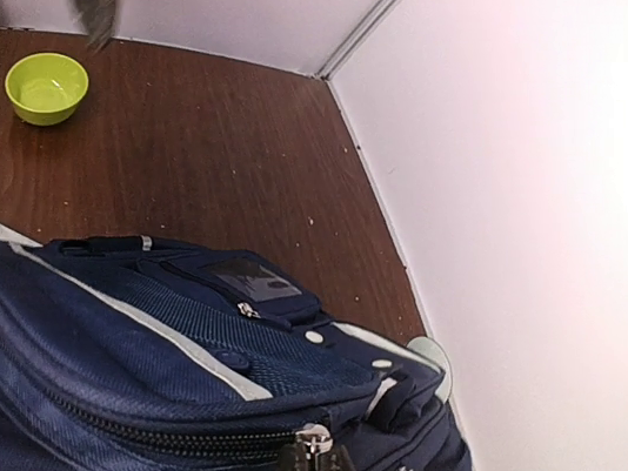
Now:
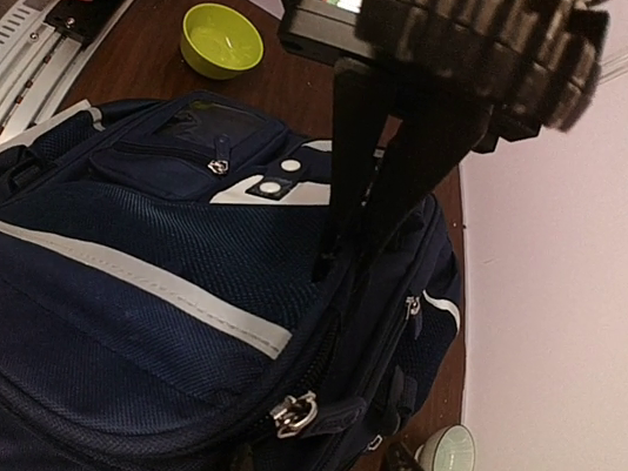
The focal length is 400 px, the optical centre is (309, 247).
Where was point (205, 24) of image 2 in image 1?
[29, 78]
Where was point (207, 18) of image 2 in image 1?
[29, 72]
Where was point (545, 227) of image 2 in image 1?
[431, 117]
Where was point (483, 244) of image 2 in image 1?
[381, 157]
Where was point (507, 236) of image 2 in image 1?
[400, 140]
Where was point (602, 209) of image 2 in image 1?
[479, 79]
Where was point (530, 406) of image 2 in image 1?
[484, 292]
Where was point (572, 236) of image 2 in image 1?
[459, 116]
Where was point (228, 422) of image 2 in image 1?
moved
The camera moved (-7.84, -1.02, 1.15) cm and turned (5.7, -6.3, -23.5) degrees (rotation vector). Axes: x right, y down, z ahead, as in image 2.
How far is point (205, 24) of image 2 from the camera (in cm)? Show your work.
Same point in image 1: (29, 78)
Lens distortion: too large to triangulate
Estimated depth ≈ 46.7 cm
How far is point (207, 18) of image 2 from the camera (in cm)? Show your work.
Same point in image 1: (29, 72)
Lens distortion: too large to triangulate
Estimated depth ≈ 46.0 cm
